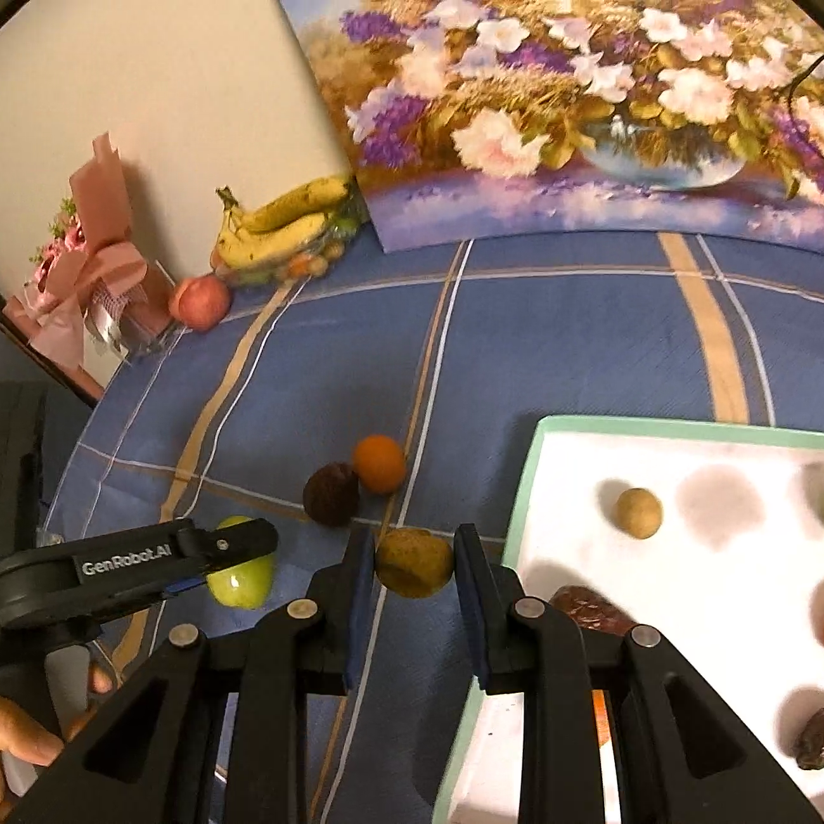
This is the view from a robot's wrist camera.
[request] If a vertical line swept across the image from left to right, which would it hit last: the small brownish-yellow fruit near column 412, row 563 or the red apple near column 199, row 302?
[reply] the small brownish-yellow fruit
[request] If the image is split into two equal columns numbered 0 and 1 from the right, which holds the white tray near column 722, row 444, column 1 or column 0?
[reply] column 0
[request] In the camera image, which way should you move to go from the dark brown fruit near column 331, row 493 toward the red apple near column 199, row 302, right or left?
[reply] left
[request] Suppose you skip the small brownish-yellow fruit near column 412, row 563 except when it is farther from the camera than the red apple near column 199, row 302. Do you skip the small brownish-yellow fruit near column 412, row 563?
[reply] yes
